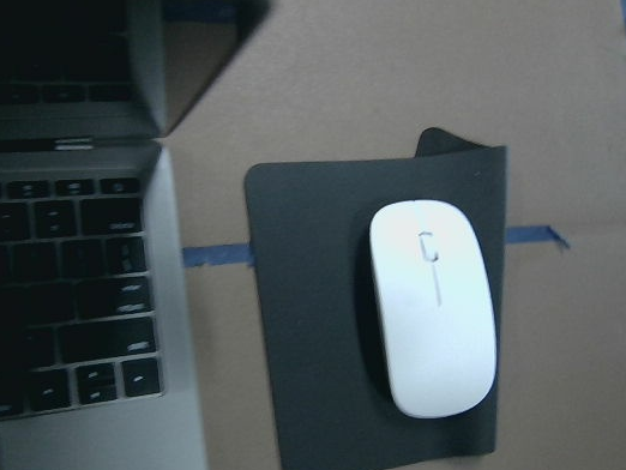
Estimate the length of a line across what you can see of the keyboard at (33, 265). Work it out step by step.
Actual span ~ 10.0 cm
Endpoints: (30, 180), (39, 413)
Apparent span = sqrt((39 - 30)**2 + (413 - 180)**2) = 233 px
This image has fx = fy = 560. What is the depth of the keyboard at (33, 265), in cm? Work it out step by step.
Distance from the camera = focal length * actual span / apparent span = 560 * 10.0 / 233 = 24.0 cm
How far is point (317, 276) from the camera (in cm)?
28.5
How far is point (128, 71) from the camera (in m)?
0.141
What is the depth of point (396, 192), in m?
0.301
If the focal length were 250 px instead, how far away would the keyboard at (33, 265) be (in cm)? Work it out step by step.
Distance from the camera = focal length * actual span / apparent span = 250 * 10.0 / 233 = 10.7 cm
